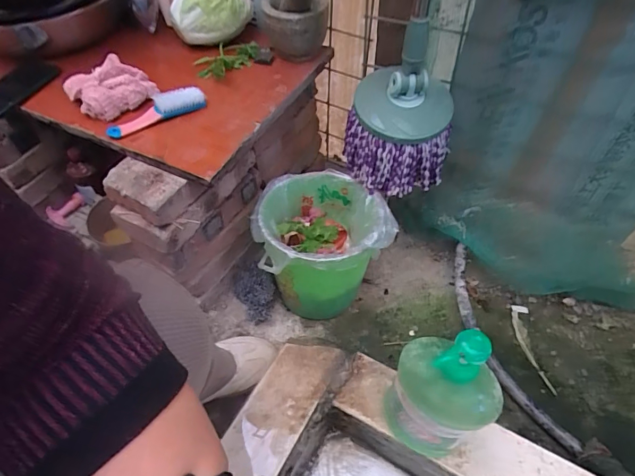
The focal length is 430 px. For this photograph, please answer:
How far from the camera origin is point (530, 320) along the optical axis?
2.719ft

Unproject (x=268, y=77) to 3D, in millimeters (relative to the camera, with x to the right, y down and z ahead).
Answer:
(-85, -280, 744)

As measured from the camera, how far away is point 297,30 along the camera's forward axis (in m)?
0.677

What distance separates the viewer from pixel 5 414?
20.7cm

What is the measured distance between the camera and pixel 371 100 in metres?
0.712

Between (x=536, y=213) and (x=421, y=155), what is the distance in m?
0.284

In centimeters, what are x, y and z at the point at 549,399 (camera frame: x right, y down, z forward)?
(40.0, 27.9, 73.5)

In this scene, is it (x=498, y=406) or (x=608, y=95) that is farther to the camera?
(x=608, y=95)

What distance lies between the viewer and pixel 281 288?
77.4 centimetres

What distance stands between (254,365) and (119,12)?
72.9 centimetres

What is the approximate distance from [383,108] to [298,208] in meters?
0.244

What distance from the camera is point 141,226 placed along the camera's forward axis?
63.8cm

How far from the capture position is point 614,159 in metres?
0.695

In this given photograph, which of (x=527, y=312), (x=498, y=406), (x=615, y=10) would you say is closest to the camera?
(x=498, y=406)

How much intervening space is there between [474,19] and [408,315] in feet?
1.704

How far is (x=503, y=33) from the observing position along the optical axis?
2.030ft

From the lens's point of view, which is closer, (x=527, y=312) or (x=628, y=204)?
(x=628, y=204)

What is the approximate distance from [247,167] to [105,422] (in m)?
0.580

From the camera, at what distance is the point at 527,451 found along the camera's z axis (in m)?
0.586

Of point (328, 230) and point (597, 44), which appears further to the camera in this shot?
point (328, 230)

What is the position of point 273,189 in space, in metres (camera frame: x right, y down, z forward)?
(-0.074, -0.083, 0.729)

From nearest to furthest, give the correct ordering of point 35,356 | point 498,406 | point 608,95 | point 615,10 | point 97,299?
point 35,356, point 97,299, point 498,406, point 615,10, point 608,95

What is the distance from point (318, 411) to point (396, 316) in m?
0.287
